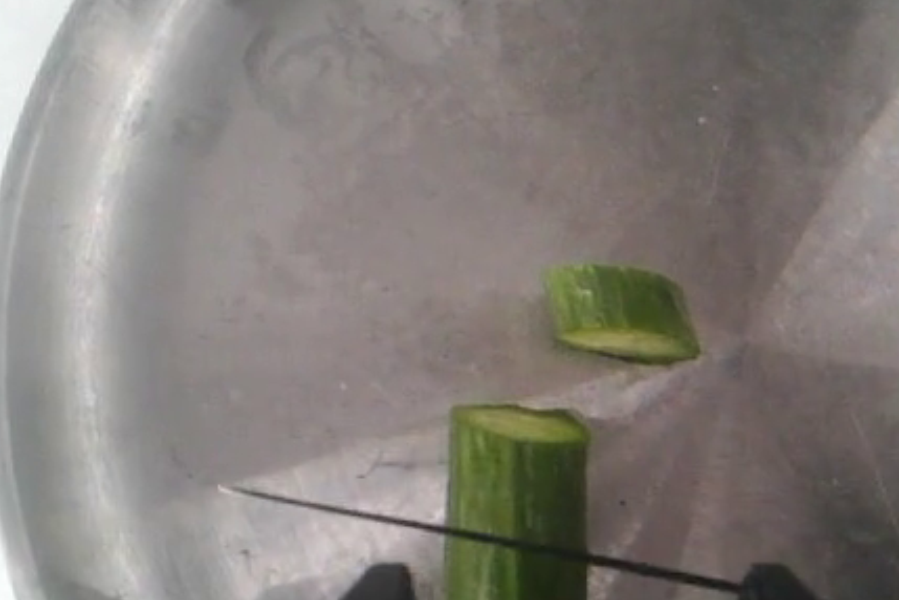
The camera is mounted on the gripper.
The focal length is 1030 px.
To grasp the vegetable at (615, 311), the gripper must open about 0.025 metres.
